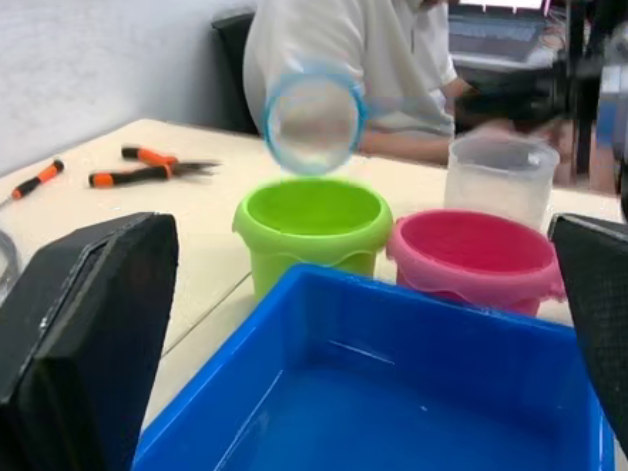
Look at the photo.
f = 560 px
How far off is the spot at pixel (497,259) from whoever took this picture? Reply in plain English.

Measured from the camera, the spot at pixel (497,259) is 39.9cm away.

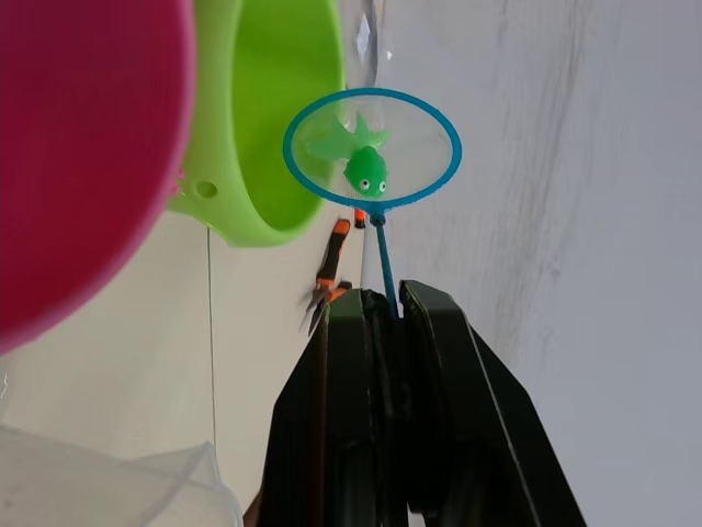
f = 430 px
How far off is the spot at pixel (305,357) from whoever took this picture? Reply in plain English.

Measured from the camera, the spot at pixel (305,357) is 7.1cm away.

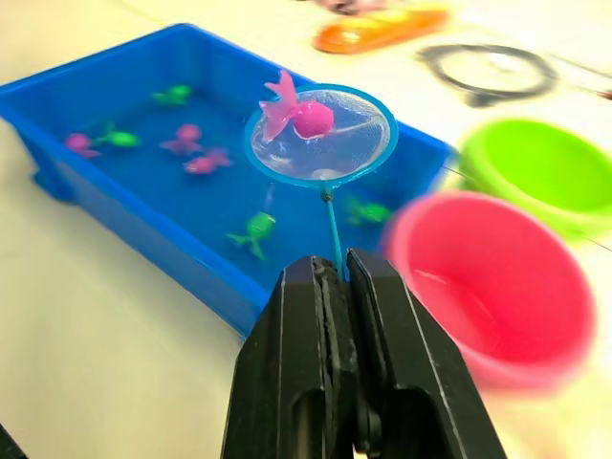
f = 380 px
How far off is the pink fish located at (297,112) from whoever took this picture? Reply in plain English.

Measured from the camera, the pink fish located at (297,112) is 18.1cm away.

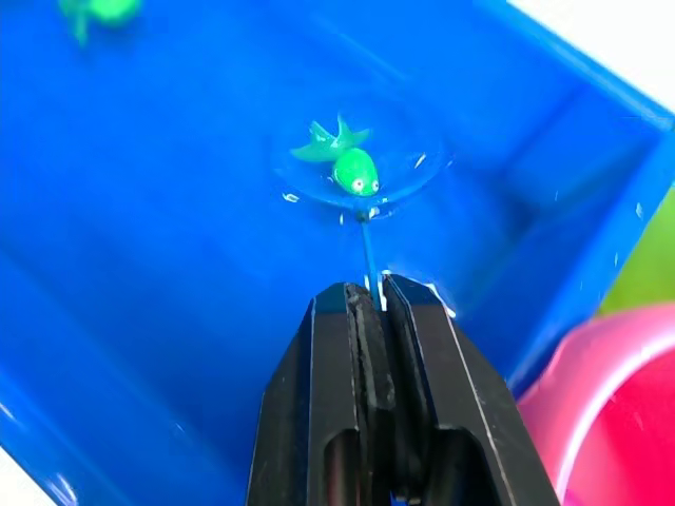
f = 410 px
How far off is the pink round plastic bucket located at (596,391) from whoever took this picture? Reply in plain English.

Measured from the camera, the pink round plastic bucket located at (596,391) is 9.0cm away.

